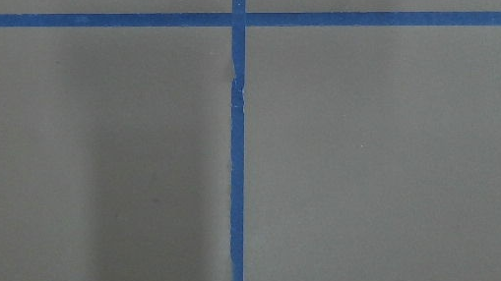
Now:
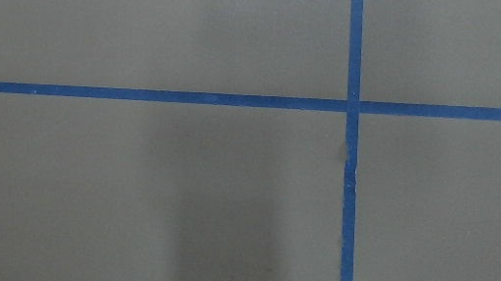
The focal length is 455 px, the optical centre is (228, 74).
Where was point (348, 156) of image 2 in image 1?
[235, 74]
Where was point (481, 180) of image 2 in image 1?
[375, 91]
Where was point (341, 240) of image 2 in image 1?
[230, 163]
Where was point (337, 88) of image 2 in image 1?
[220, 0]
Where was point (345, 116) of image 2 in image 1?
[231, 30]
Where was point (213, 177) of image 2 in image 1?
[90, 107]
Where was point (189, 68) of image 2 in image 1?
out of view
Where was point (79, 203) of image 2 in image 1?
out of view
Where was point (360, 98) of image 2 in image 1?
[246, 10]
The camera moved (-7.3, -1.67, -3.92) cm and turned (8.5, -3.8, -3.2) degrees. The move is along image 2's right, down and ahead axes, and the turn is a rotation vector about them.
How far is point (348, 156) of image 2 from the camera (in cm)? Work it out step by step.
Match in image 1: (235, 74)
Lens distortion: small
With the camera's turn undone = (235, 74) rotated by (-8.5, 3.8, 3.2) degrees = (264, 143)
Shift in x = 264 - 348 = -84 px
Pixels from centre = 264 - 228 = 36 px
Depth = (focal length * move right - pixels from centre * move ahead) / shift = (455 * (-7.3) - 36 * (-3.92)) / (-84) = (-3321.5 - (-141.12)) / (-84) = -3180.38 / (-84) = 37.9 cm
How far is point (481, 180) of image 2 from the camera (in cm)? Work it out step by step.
Match in image 1: (375, 91)
Lens distortion: small
With the camera's turn undone = (375, 91) rotated by (-8.5, 3.8, 3.2) degrees = (409, 170)
Shift in x = 409 - 481 = -72 px
Pixels from centre = 409 - 228 = 181 px
Depth = (focal length * move right - pixels from centre * move ahead) / shift = (455 * (-7.3) - 181 * (-3.92)) / (-72) = (-3321.5 - (-709.52)) / (-72) = -2611.98 / (-72) = 36.3 cm
